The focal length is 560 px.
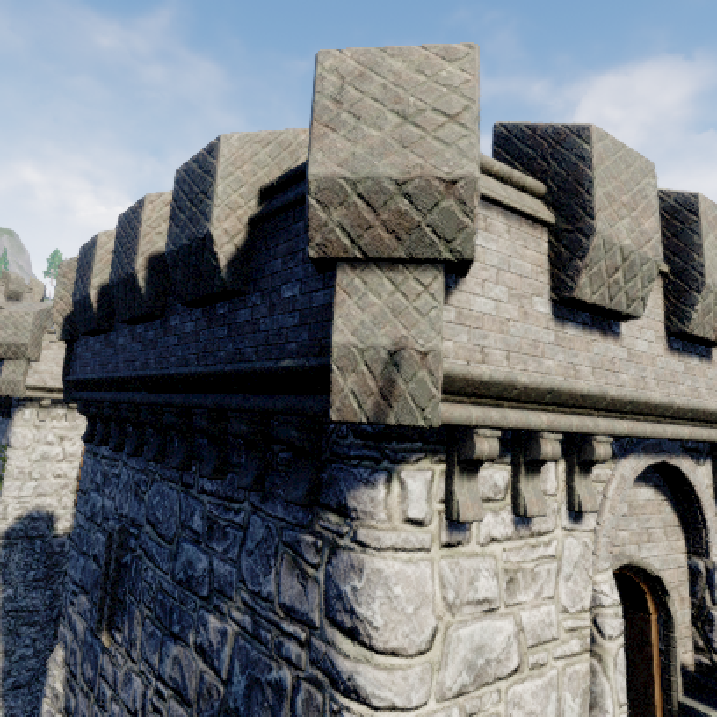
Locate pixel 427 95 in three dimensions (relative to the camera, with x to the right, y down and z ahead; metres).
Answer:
(0.56, -2.15, 4.41)

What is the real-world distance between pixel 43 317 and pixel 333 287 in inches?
754

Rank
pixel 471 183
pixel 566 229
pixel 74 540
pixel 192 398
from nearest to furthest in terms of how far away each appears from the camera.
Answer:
1. pixel 471 183
2. pixel 566 229
3. pixel 192 398
4. pixel 74 540

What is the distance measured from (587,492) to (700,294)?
2874 millimetres

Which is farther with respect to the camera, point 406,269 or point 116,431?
point 116,431

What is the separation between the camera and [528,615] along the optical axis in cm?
613

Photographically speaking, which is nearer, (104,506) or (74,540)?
(104,506)

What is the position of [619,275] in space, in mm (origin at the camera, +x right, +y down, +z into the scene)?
(2679, -905, 5996)

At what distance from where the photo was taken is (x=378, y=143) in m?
4.41

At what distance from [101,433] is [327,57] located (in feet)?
29.5

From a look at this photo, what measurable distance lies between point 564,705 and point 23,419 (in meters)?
20.2

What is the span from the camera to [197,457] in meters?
7.78

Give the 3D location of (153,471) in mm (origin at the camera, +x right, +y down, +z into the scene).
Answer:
(-3277, 1751, 8945)

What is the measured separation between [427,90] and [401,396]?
2.49 meters

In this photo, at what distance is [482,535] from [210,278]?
389cm

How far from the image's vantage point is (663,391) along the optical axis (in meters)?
7.35

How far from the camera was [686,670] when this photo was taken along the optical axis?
8.86 meters

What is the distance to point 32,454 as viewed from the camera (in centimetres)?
2048

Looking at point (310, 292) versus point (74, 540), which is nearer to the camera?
point (310, 292)

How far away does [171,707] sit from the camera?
750 cm

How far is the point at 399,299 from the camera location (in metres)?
4.59

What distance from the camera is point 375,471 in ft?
16.9

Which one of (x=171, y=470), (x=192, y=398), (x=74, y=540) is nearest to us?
(x=192, y=398)
